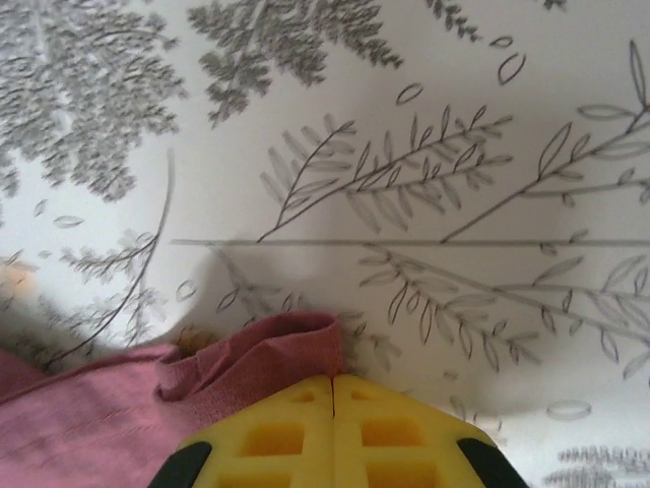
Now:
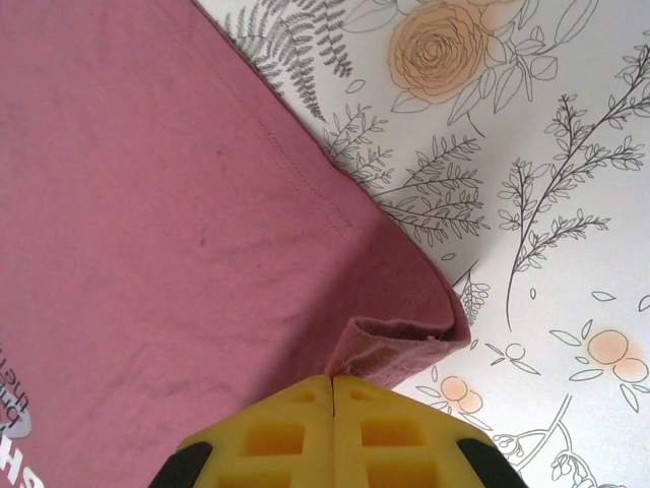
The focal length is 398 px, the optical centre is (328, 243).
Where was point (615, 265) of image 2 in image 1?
out of view
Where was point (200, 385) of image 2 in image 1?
hidden
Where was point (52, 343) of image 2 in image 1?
out of view
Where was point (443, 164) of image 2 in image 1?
out of view
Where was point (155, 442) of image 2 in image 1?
out of view
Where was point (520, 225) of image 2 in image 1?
out of view
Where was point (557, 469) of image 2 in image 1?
out of view
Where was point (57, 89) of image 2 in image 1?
out of view
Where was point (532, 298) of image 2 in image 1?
out of view
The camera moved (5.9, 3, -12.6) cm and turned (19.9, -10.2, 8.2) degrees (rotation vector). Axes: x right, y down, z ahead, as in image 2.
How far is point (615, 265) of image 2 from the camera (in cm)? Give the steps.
Same point in image 1: out of view, so can't triangulate
Depth ≈ 13.6 cm
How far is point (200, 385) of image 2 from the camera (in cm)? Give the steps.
Same point in image 1: hidden, so can't triangulate
Depth ≈ 22.3 cm
